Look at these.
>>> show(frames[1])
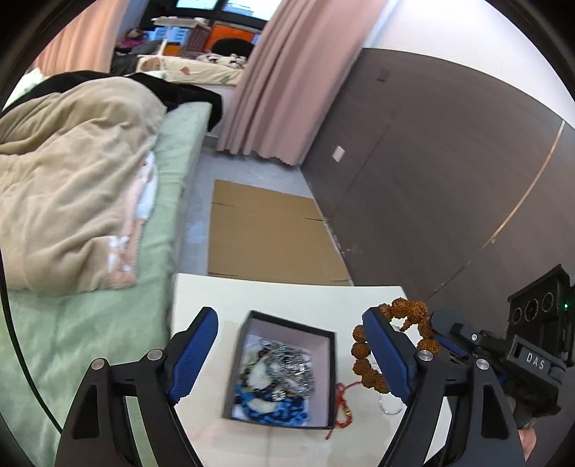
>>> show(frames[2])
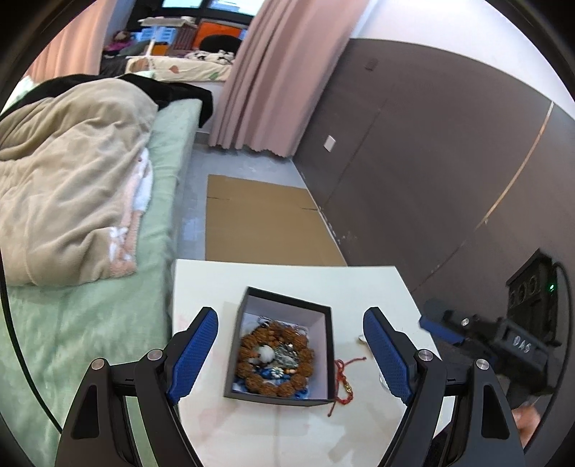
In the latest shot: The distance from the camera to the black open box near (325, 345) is twenty-three centimetres.
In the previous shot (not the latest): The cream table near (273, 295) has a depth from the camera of thirty-two centimetres.
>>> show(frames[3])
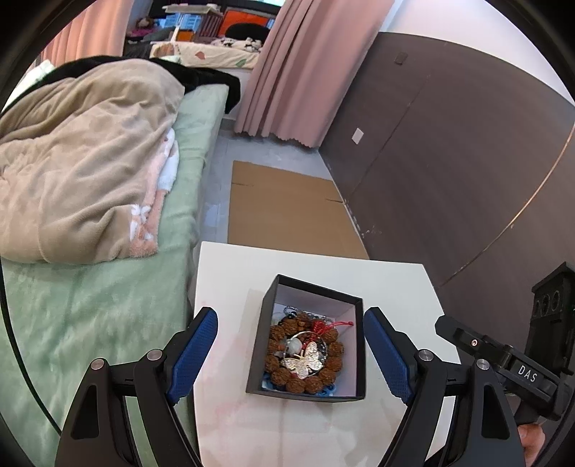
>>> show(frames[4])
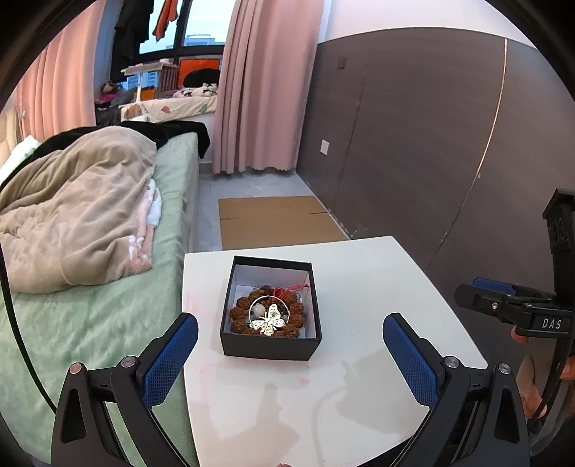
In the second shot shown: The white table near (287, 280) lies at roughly thirty-four centimetres from the camera.
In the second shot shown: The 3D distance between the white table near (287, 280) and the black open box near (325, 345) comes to thirteen centimetres.
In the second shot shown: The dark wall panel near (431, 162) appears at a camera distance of sixty-eight centimetres.
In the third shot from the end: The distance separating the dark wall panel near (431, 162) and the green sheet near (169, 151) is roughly eighty-nine centimetres.
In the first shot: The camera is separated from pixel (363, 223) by one hundred six centimetres.
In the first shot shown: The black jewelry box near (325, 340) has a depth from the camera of twenty-five centimetres.
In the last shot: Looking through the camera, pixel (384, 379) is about twenty-three centimetres away.
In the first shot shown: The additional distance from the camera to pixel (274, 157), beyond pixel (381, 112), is eighty-three centimetres.
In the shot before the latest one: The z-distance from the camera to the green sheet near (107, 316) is seventeen centimetres.
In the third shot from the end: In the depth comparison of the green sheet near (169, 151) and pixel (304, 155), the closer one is the green sheet near (169, 151).
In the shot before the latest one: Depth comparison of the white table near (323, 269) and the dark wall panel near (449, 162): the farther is the dark wall panel.
